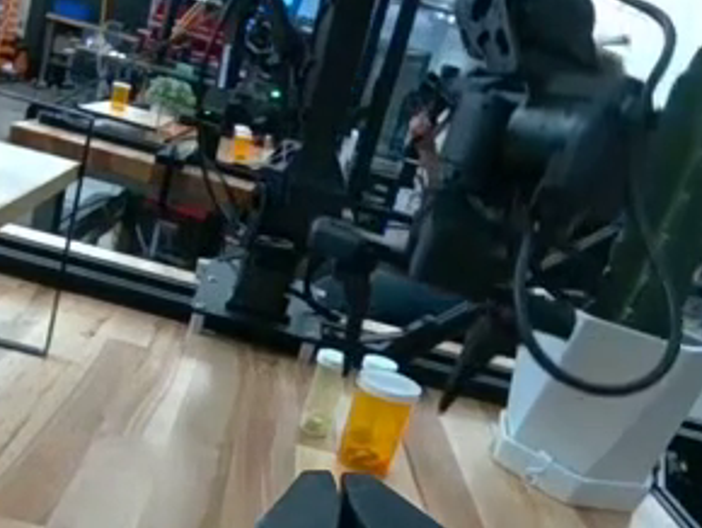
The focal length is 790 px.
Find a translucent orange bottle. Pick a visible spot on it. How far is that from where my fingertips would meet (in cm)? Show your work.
Where the fingertips would meet: at (351, 511), depth ≈ 11.0 cm
Translucent orange bottle: at (388, 393), depth ≈ 55.2 cm
Ahead = object depth - fingertip depth = 55.2 - 11.0 = 44.2 cm
Right of the fingertips ≈ 6.7 cm
Down from the fingertips ≈ -0.6 cm
Total distance = √(ahead² + right² + down²) = √(44.2² + 6.7² + (-0.6)²) = 44.7 cm
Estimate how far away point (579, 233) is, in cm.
49.8
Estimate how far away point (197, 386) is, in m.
0.618
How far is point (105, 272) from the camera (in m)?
0.793
